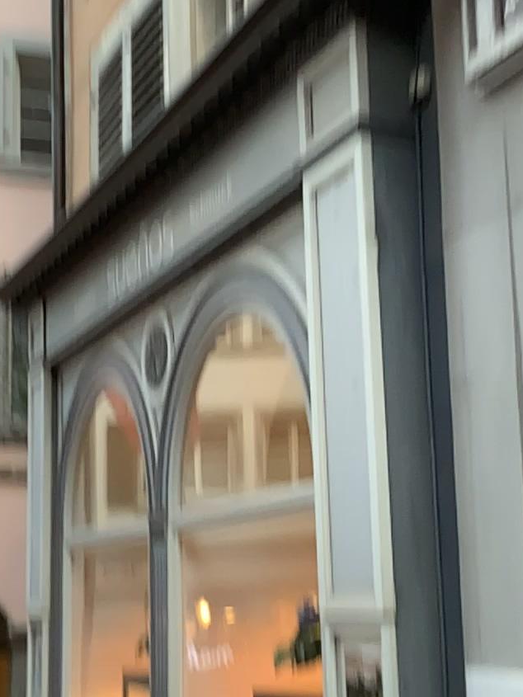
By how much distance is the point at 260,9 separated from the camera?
194 inches

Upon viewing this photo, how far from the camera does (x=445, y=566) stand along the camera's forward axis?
4.48 metres

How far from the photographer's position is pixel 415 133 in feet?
15.6

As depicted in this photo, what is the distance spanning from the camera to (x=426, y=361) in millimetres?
4584

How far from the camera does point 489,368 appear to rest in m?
4.16

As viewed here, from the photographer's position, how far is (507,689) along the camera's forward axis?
3978 mm
